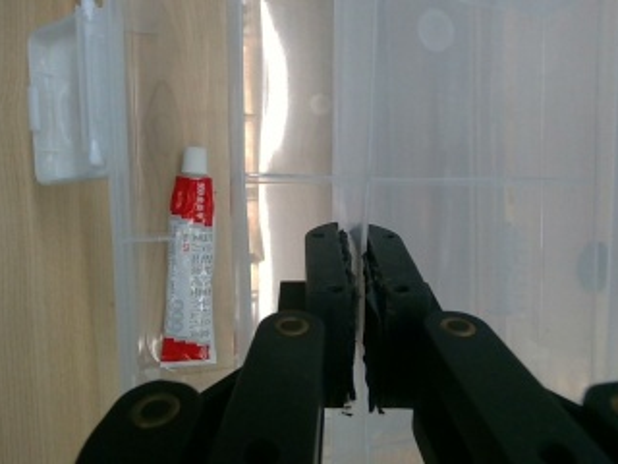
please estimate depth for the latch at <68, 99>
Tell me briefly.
The depth of the latch at <68, 99> is 17.8cm.
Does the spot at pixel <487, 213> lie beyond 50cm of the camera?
no
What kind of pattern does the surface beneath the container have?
Light wood grain
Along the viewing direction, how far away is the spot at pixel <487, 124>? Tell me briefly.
From the viewpoint of this photo, the spot at pixel <487, 124> is 18.7cm away.
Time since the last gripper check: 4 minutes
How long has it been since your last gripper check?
It has been 4 minutes since my last gripper check.
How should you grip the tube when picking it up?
Gently, without squeezing out its contents
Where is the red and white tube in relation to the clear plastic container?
The tube is lying inside the left compartment of the clear plastic container.
